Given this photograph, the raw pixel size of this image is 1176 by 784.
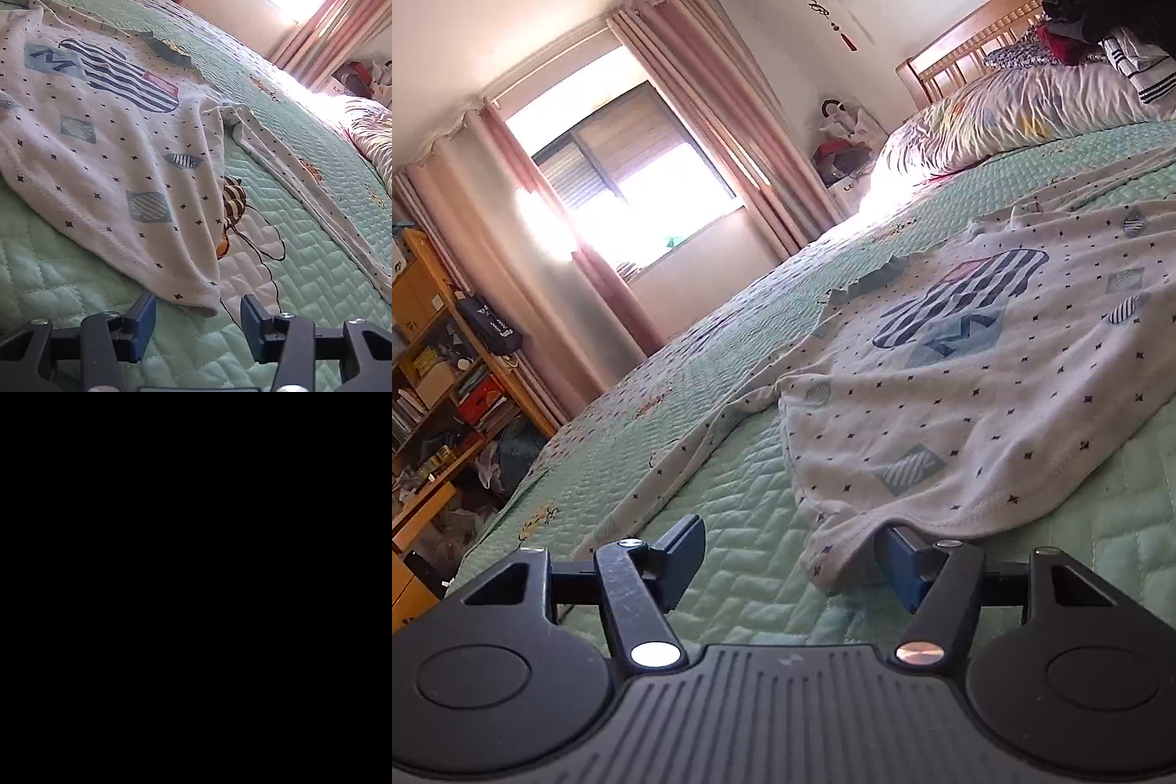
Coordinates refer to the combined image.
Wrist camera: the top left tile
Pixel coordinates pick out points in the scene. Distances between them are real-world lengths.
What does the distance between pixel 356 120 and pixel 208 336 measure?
4.362 feet

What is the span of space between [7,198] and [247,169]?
25.5 cm

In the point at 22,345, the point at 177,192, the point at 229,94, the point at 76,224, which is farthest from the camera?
the point at 229,94

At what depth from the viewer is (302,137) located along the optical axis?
2.087ft

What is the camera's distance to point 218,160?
30.2cm

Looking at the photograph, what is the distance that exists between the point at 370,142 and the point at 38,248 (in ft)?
3.855

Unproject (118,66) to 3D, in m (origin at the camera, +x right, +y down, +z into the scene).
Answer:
(-0.092, -0.158, 0.359)

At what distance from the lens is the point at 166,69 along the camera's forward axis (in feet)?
1.506

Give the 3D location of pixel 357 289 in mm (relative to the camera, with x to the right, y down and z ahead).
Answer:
(168, 94, 294)

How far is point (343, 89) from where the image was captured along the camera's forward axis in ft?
7.049

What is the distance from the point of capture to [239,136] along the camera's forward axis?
1.270 feet

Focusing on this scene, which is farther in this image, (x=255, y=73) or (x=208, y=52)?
(x=255, y=73)

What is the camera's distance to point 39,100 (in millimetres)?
223

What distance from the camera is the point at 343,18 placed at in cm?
205.7

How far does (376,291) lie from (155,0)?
134.8 cm

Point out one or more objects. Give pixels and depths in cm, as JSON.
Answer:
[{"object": "shirt", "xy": [57, 116], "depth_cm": 22.0}, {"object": "green quilted bedspread", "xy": [306, 254], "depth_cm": 28.0}]

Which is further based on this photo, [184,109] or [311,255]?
[184,109]

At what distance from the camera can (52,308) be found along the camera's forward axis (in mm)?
129
